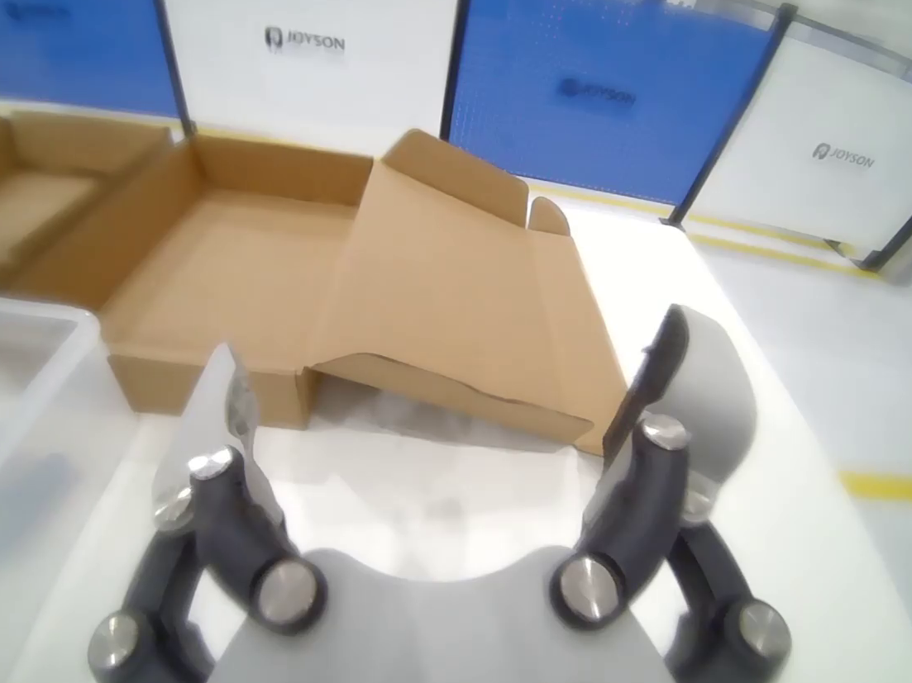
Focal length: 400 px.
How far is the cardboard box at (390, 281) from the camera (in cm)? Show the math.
True span: about 49.6 cm
Endpoints: (43, 252), (594, 299)
Span in the image = sqrt((594 - 43)^2 + (299 - 252)^2) = 553 px
Depth = focal length * true span / span in the image = 400 * 49.6 / 553 = 35.9 cm
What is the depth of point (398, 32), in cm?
190.5
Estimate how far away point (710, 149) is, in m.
2.222
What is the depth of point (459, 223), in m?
0.443
